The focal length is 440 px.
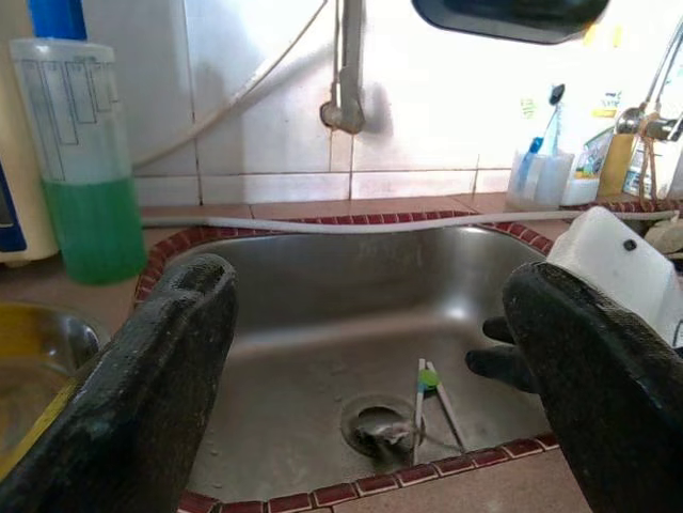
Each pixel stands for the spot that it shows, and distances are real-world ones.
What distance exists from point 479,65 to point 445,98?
0.206ft

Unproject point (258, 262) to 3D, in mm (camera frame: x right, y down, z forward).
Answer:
(-96, 6, 477)

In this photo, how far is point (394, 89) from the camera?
54.2 cm

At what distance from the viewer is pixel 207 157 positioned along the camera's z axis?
0.502 metres

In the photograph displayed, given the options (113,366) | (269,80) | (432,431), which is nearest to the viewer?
(113,366)

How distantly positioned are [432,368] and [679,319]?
0.324 metres

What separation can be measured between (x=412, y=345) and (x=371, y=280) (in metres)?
0.097

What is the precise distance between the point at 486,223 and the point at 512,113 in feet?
0.623

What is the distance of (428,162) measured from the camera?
60.0cm

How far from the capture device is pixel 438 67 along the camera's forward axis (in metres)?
0.549

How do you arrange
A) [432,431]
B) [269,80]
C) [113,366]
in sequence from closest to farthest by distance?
[113,366] < [432,431] < [269,80]

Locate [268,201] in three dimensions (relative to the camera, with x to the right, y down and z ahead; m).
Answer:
(-0.098, -0.071, 0.547)

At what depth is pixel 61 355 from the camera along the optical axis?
0.251 meters

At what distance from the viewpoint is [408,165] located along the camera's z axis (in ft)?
1.938

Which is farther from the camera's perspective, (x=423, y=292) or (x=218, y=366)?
(x=423, y=292)

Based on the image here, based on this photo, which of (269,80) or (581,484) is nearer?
(581,484)

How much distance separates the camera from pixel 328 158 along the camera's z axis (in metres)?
0.550

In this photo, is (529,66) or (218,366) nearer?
(218,366)

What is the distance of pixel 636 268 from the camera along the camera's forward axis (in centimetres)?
19.7

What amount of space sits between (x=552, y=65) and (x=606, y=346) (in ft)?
2.124

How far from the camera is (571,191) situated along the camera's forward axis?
59.3cm

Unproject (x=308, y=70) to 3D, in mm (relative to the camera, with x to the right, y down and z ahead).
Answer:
(-43, -220, 499)

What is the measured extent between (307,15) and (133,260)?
328 mm
